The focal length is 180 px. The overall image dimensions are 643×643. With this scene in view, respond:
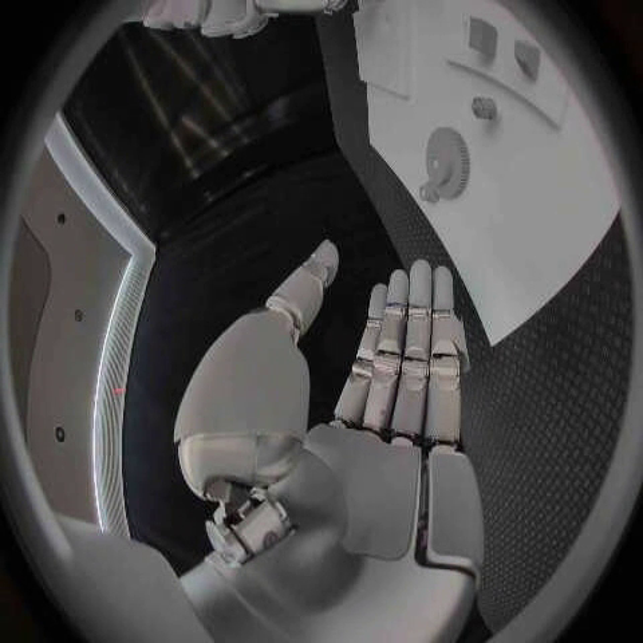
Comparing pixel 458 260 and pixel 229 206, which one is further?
pixel 229 206

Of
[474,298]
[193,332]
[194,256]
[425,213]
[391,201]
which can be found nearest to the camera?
[474,298]

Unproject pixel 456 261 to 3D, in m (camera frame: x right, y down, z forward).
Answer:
(0.157, -0.056, 0.175)

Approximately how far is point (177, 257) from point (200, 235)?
245mm

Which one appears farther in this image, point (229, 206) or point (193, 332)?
point (229, 206)

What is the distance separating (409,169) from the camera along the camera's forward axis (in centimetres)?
20.9

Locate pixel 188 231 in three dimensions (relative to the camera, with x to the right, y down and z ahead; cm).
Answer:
(-117.1, -62.1, 122.8)

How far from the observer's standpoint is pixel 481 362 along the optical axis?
163 millimetres

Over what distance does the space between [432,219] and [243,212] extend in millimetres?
1280

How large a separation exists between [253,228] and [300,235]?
0.349 m

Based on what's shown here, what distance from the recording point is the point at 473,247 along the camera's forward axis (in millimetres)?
141

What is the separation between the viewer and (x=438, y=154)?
12.9 cm

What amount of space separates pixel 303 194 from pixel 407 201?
0.964 meters

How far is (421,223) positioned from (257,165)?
1.456 m

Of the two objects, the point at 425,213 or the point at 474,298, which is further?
the point at 425,213

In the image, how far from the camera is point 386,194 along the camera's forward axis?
320 millimetres

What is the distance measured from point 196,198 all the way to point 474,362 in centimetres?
189.4

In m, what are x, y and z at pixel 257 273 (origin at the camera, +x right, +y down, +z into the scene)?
(-0.344, -0.196, 0.897)

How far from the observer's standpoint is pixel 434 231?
0.666ft

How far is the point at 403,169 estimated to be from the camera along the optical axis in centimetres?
22.3

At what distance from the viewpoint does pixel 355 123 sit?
332 mm

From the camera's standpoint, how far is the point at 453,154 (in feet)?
0.369

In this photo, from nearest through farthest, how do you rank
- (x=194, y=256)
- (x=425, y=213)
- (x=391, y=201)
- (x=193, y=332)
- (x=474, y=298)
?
(x=474, y=298)
(x=425, y=213)
(x=391, y=201)
(x=193, y=332)
(x=194, y=256)
